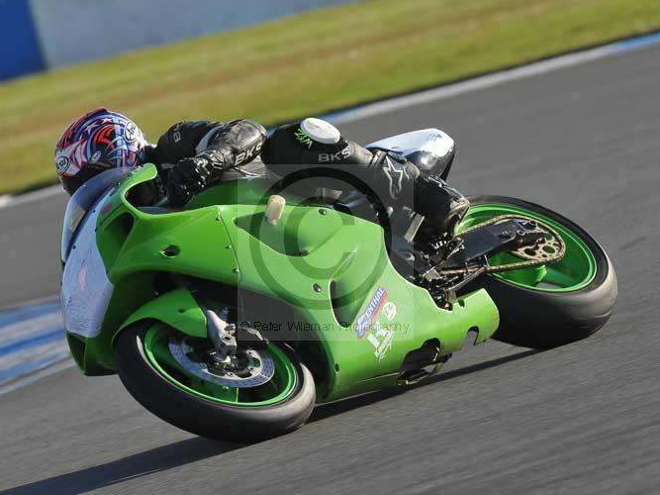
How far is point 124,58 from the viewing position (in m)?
44.6

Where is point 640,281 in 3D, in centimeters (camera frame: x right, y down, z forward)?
(146, 16, 1100)

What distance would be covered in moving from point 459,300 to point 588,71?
13729mm

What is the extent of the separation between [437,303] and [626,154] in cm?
741

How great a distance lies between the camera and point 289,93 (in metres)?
28.3

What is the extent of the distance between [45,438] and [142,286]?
191 centimetres

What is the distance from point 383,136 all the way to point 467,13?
15.1 metres

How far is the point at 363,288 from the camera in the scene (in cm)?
858

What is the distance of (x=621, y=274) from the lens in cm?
1148

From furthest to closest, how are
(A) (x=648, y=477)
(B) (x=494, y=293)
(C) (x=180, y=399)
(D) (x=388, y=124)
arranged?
(D) (x=388, y=124)
(B) (x=494, y=293)
(C) (x=180, y=399)
(A) (x=648, y=477)

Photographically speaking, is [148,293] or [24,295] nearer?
[148,293]

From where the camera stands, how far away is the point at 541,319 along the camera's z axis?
9196mm

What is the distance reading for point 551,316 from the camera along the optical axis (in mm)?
9204

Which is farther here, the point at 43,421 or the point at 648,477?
the point at 43,421

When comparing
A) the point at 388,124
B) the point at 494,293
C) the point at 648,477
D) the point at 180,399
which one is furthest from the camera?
the point at 388,124

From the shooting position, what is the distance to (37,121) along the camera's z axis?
33996 mm

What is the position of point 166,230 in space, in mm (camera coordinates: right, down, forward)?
(-558, -59, 8015)

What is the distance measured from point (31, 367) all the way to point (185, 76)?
953 inches

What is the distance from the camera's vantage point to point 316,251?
8.60 meters

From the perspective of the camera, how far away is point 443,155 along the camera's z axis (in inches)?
401

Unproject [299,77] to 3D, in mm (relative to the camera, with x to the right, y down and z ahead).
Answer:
(-398, -2202, 30457)

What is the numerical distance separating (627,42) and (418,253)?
16.0 m

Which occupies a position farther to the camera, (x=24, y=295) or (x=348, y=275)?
(x=24, y=295)
